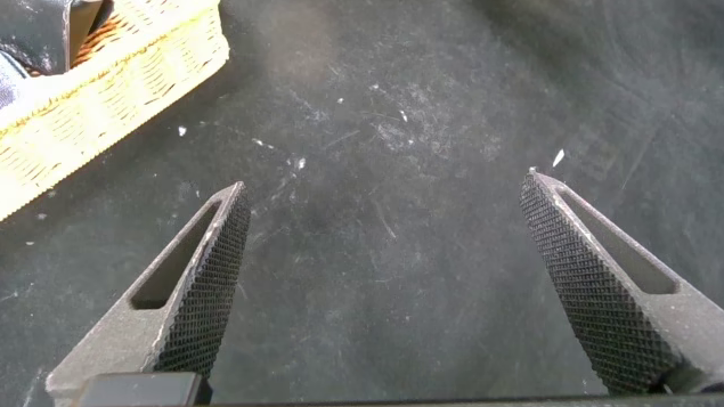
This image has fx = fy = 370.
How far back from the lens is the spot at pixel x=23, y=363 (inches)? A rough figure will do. 8
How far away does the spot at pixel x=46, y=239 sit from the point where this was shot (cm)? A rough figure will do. 23
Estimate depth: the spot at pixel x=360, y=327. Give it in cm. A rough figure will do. 25
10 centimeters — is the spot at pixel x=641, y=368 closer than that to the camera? Yes.
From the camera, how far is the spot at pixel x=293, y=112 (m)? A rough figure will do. 0.30
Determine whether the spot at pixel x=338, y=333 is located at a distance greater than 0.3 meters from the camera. No.
